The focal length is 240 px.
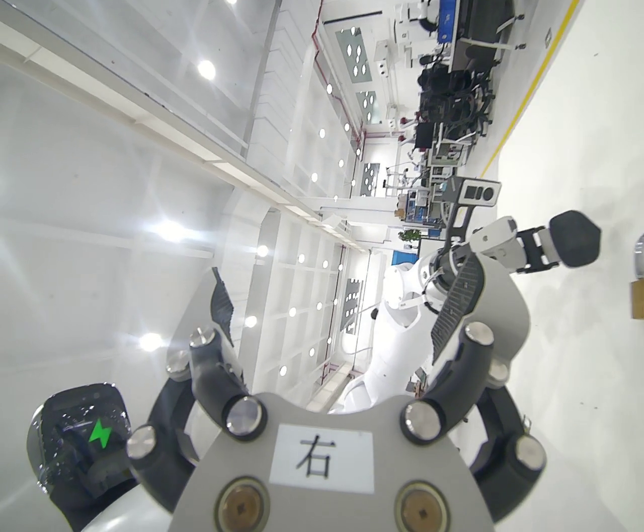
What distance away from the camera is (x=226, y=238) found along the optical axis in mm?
3682

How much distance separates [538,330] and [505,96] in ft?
12.227

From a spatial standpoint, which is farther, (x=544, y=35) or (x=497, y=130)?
(x=497, y=130)

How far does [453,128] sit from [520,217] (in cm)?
440.7

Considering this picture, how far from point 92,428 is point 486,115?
5.000 meters

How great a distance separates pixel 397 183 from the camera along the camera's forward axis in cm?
639.5

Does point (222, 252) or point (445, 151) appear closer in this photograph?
point (222, 252)

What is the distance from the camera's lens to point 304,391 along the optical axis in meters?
6.168

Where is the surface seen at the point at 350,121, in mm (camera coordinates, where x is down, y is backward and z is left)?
(-3843, -6827, -798)

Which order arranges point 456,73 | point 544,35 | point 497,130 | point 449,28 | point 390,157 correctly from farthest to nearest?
point 390,157 > point 456,73 > point 497,130 > point 449,28 > point 544,35

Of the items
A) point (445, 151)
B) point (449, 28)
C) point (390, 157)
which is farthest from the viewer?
point (390, 157)

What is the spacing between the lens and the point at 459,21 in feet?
7.368

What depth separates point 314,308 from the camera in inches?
253.18

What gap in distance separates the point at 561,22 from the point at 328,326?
6702 millimetres

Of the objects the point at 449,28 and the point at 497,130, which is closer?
the point at 449,28

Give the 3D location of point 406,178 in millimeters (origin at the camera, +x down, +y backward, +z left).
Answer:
(-1979, -6166, -2146)

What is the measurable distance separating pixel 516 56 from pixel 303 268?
503.0 centimetres

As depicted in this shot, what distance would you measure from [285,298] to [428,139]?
4359 mm

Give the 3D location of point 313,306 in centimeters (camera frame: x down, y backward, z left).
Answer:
(136.0, -639.6, 25.9)

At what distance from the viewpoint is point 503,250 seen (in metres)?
0.265

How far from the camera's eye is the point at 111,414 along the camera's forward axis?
1.474 ft

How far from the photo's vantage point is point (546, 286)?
1.183 feet

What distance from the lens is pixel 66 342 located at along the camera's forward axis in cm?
235.5
